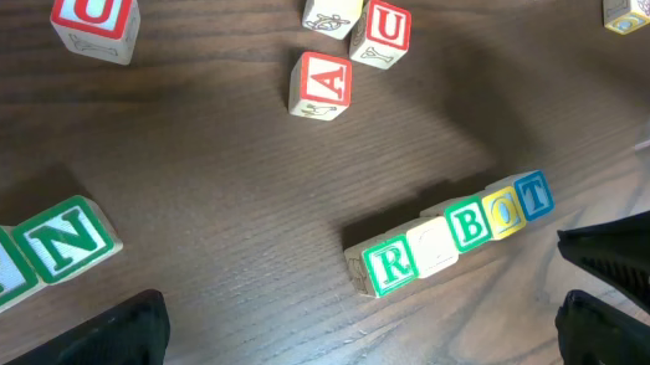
What's the fingertip-to-target distance if the target is the green-faced cube at [65, 238] (centimeters)? Roughly is fine. -> Measured at the fingertips, my distance to the green-faced cube at [65, 238] is 15cm.
